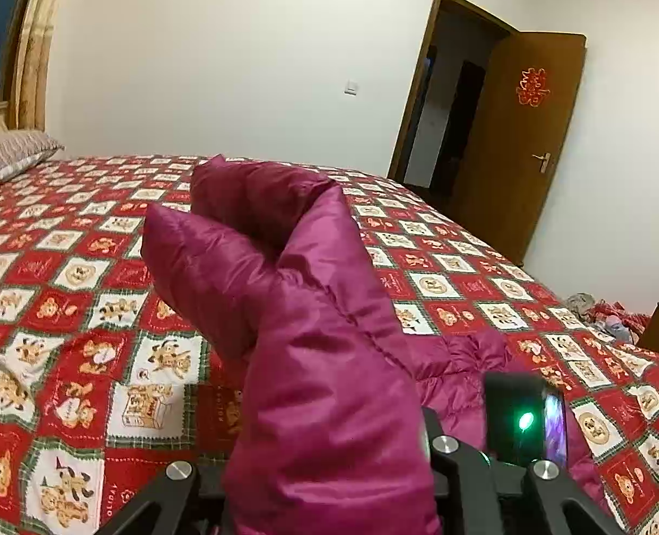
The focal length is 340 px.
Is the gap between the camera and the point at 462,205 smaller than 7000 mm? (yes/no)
Yes
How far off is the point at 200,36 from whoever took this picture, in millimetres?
1592 mm
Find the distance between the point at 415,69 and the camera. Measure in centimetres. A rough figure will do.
208 cm
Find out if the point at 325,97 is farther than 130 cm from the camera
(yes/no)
Yes
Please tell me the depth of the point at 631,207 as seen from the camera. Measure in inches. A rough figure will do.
52 in
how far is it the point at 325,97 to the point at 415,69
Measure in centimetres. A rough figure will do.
71 cm
